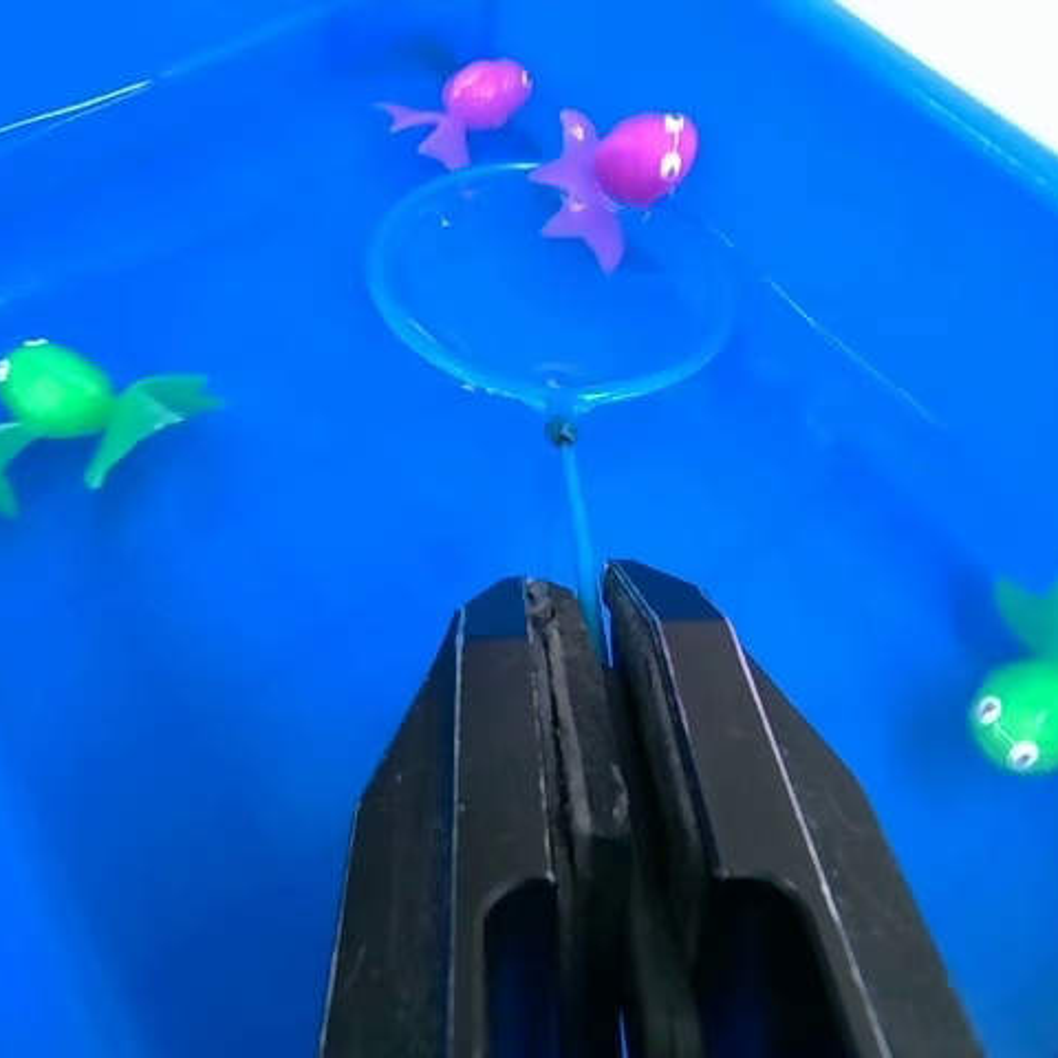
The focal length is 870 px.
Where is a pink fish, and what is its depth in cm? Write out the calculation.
Pixel: (629, 162)
Opposite edges: (566, 237), (641, 115)
Apparent size = sqrt((641 - 566)^2 + (237 - 115)^2) = 143 px
Real size: about 2.8 cm
Depth = focal length * real size / apparent size = 870 * 2.8 / 143 = 17.0 cm
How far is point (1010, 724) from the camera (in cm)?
12.7
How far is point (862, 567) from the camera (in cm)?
15.5
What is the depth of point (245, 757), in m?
0.131
